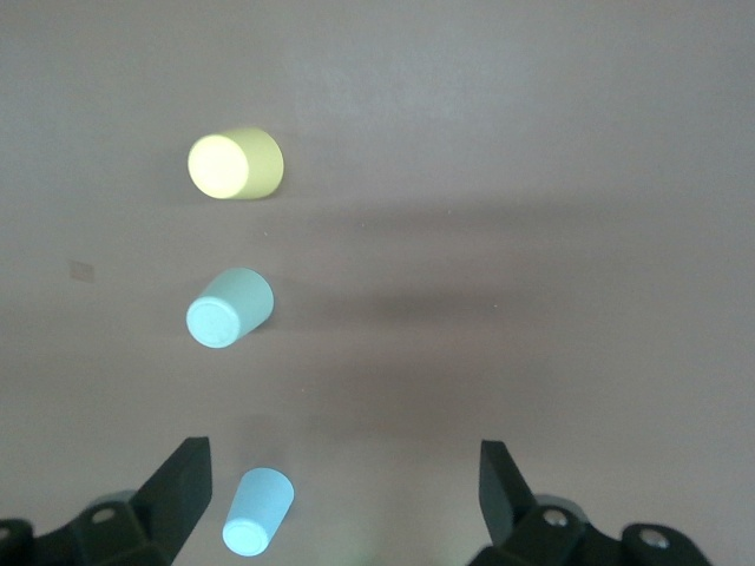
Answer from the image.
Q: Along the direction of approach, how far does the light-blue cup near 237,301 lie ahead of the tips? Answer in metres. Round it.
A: Roughly 0.31 m.
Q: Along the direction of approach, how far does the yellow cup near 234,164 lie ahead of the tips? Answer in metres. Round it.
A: Roughly 0.27 m.
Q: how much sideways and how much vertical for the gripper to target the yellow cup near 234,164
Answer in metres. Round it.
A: You'd go 0.12 m to the left and 0.14 m up.
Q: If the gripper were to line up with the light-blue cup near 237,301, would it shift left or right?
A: Going by the photo, left.
